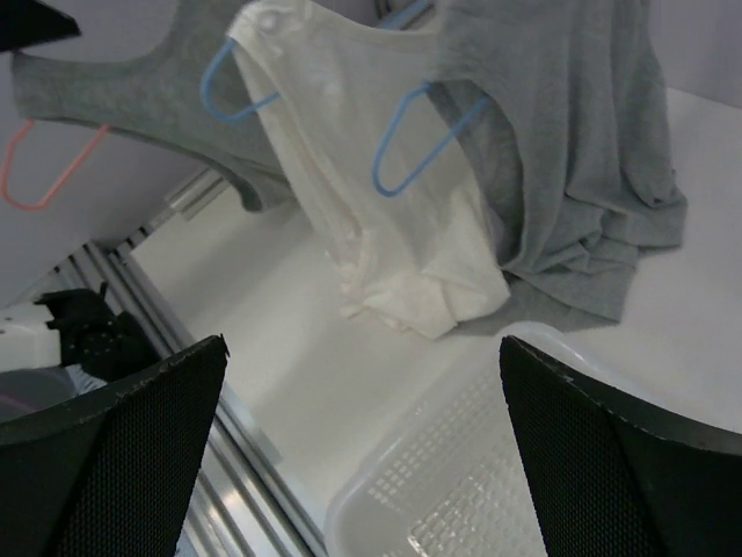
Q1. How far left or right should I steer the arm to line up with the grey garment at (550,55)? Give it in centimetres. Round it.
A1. Right 13 centimetres

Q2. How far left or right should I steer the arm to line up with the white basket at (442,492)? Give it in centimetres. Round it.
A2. Right 7 centimetres

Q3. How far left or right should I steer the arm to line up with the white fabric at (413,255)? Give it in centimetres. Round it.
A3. Right 5 centimetres

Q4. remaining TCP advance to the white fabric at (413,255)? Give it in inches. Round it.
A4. 10 inches

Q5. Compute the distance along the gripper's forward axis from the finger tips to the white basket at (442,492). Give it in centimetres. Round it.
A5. 5 centimetres

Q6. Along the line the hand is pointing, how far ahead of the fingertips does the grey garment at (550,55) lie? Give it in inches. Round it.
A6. 9 inches

